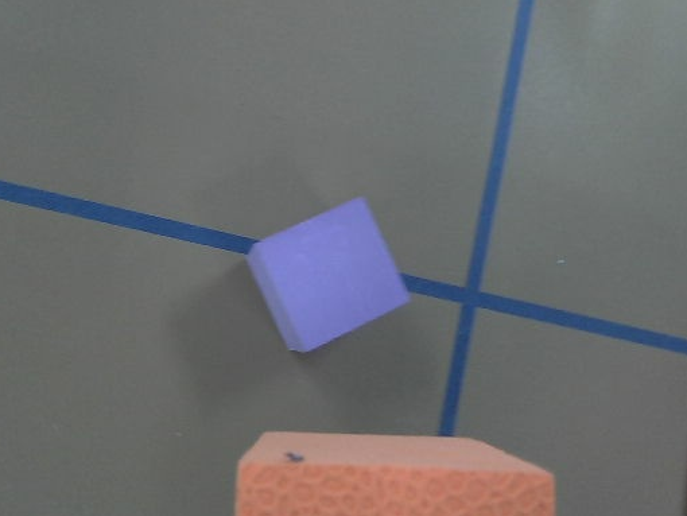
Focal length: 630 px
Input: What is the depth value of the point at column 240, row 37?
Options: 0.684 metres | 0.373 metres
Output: 0.373 metres
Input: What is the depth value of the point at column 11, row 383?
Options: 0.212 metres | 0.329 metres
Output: 0.329 metres
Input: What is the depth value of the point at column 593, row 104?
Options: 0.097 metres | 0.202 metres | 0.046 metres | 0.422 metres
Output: 0.422 metres
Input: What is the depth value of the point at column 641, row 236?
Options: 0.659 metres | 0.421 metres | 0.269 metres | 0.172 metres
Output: 0.421 metres
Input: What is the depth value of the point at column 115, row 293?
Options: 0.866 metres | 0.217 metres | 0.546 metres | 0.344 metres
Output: 0.344 metres
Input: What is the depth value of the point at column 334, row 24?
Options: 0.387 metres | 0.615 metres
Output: 0.387 metres
